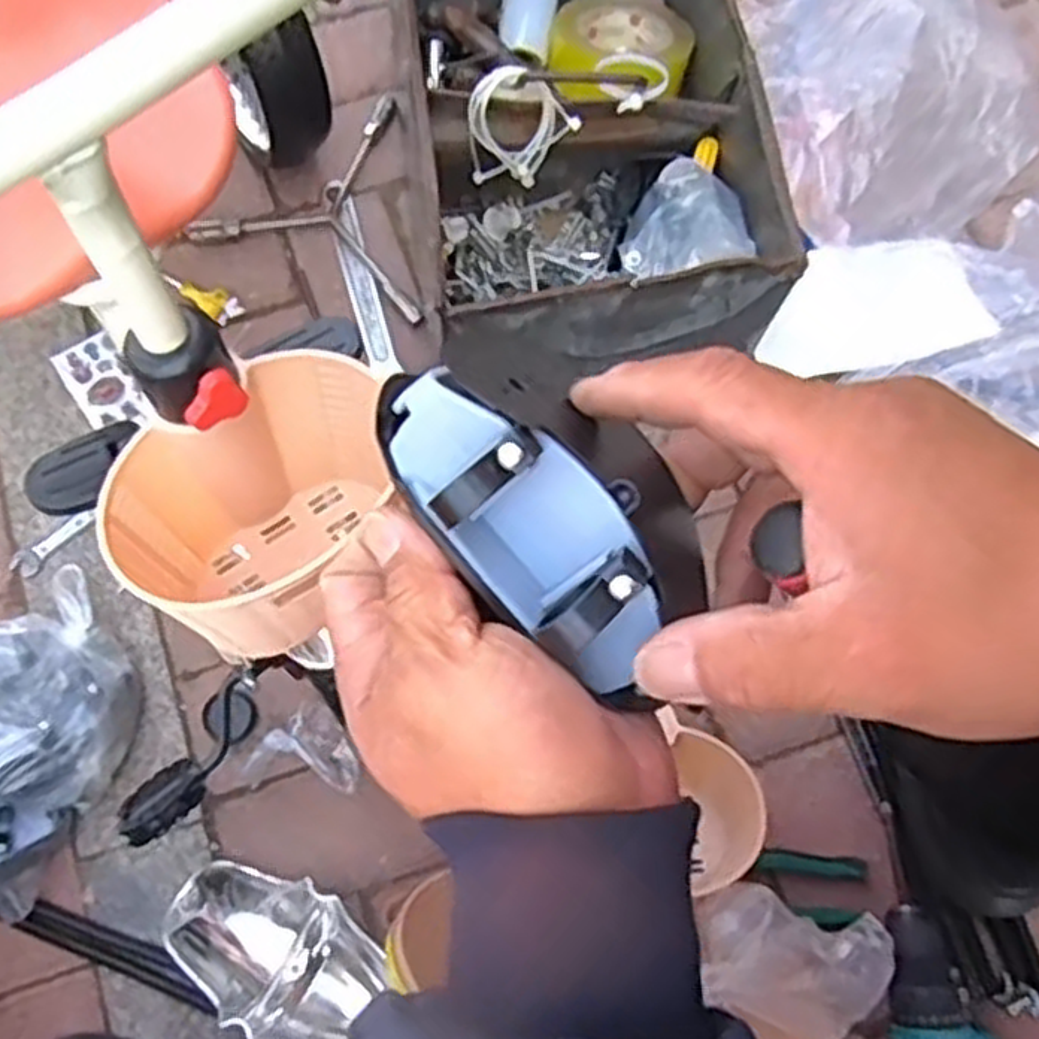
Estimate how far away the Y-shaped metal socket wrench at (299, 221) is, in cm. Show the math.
Edge pixels: (184, 230), (423, 320)
Physical size parallel to the image plane ≈ 23.7 cm
Size in pixels = sqrt((423 - 184)^2 + (320 - 230)^2) = 255 px
Focal length ≈ 1020 px
Depth = focal length * physical size / size in pixels = 1020 * 23.7 / 255 = 94.8 cm
